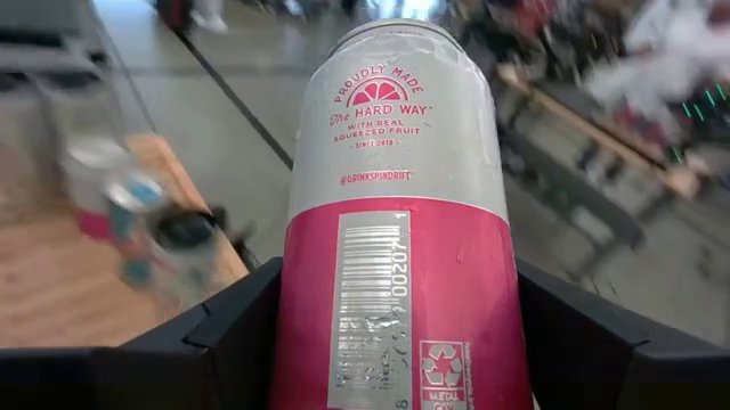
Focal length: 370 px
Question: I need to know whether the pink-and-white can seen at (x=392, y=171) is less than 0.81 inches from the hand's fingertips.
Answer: no

